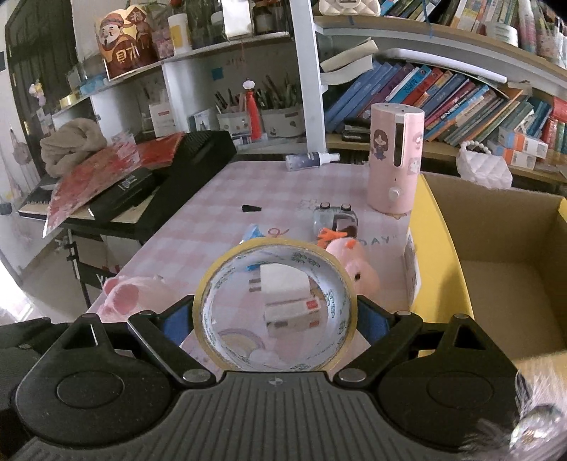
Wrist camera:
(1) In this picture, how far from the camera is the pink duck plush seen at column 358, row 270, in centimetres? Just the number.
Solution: 25.8
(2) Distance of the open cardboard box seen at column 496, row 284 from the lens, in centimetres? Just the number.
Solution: 24.5
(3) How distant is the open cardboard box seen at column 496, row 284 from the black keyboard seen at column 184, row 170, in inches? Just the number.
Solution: 23.4
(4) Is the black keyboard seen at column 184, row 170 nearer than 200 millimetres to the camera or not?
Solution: no
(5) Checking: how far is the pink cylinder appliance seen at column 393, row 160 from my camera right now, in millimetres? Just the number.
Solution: 338
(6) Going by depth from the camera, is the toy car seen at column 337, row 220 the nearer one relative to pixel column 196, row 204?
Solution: yes
